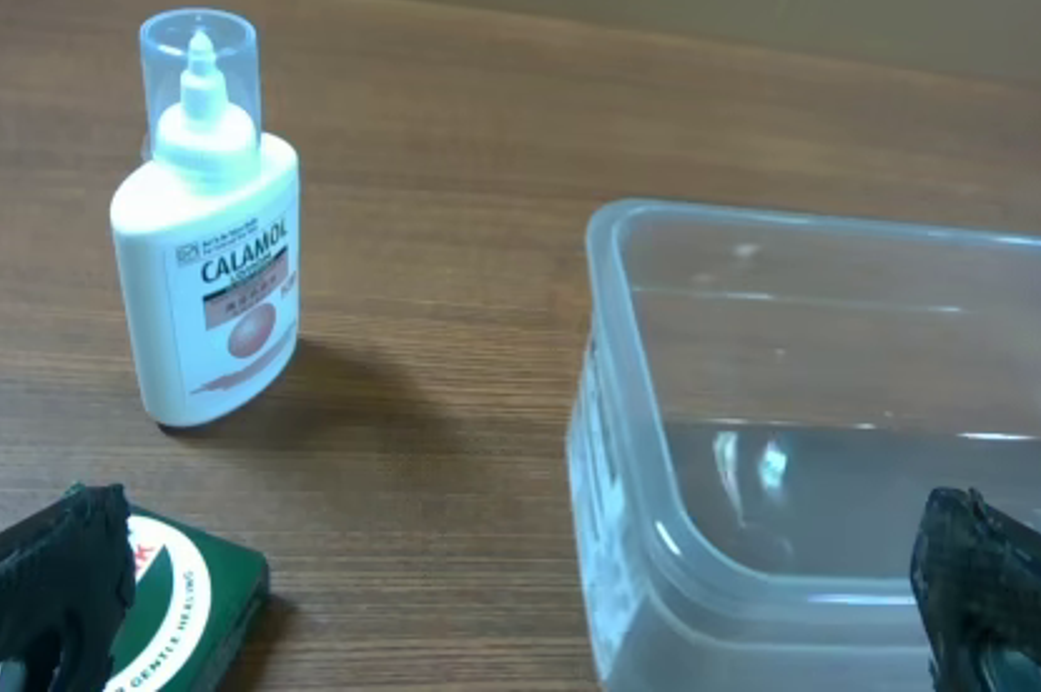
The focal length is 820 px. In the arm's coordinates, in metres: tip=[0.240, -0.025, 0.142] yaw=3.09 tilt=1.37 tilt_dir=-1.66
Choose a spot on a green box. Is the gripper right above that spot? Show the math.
Green box: at (189, 592)
Where the gripper would land: below the image
Error right in the image ≈ -0.066 m
Error up in the image ≈ 0.055 m
Image right, in the arm's axes = (cos(yaw), sin(yaw)) = (cos(3.09), sin(3.09)) = (-0.999, 0.052)
Image up, in the arm's axes = (-sin(yaw), cos(yaw)) = (-0.052, -0.999)
Move = error right × image right + error up × image up = -0.066 × (-0.999, 0.052) + 0.055 × (-0.052, -0.999) = (0.063, -0.058) m
Target = tip + move = (0.240, -0.025) + (0.063, -0.058) = (0.303, -0.083) m
Length of the move = √(0.063² + (-0.058)²) = 0.086 m
Lined up (within 0.02 m)? 0.086 ≥ 0.02, so no
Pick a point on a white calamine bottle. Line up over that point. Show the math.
White calamine bottle: at (209, 241)
Where the gripper would land: below the image
Error right in the image ≈ -0.080 m
Error up in the image ≈ 0.129 m
Image right, in the arm's axes = (cos(yaw), sin(yaw)) = (cos(3.09), sin(3.09)) = (-0.999, 0.052)
Image up, in the arm's axes = (-sin(yaw), cos(yaw)) = (-0.052, -0.999)
Move = error right × image right + error up × image up = -0.080 × (-0.999, 0.052) + 0.129 × (-0.052, -0.999) = (0.073, -0.133) m
Target = tip + move = (0.240, -0.025) + (0.073, -0.133) = (0.313, -0.158) m
Length of the move = √(0.073² + (-0.133)²) = 0.152 m
Lined up before the move (within 0.02 m)? 0.152 ≥ 0.02, so no
